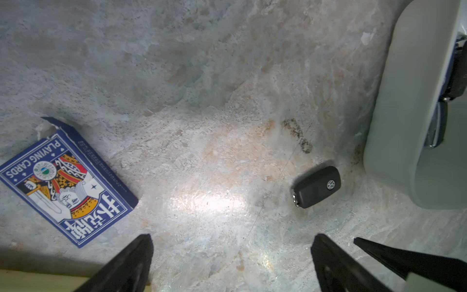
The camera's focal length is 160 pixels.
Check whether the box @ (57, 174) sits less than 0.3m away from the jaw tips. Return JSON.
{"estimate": true}
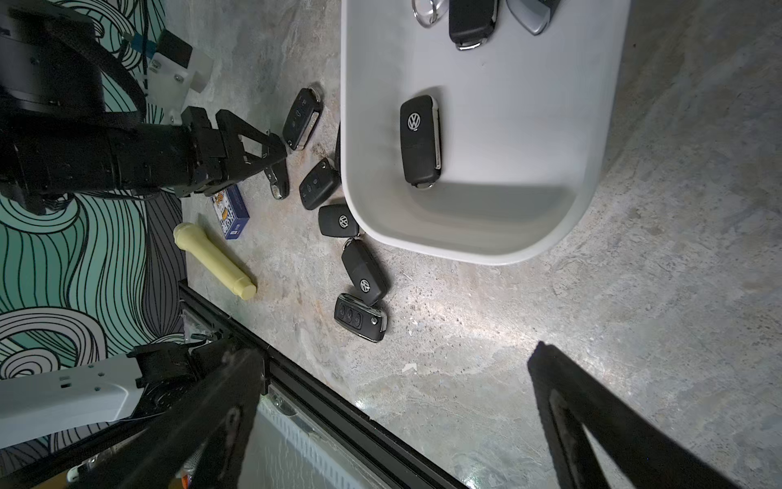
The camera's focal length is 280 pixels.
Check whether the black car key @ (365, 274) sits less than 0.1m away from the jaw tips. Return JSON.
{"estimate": false}
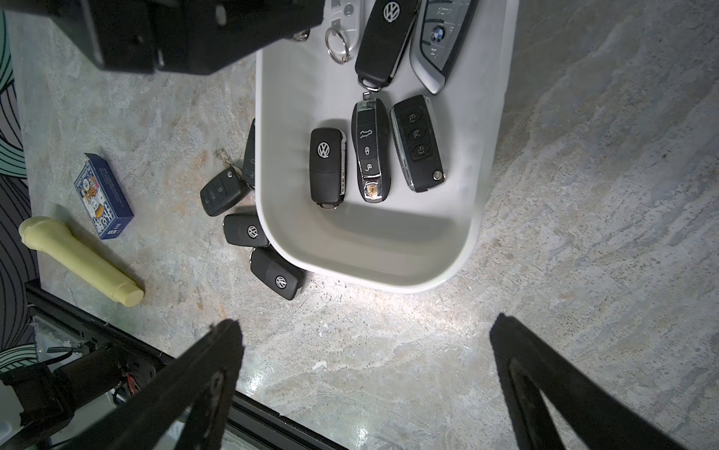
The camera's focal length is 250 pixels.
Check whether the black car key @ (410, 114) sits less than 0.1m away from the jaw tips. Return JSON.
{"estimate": false}
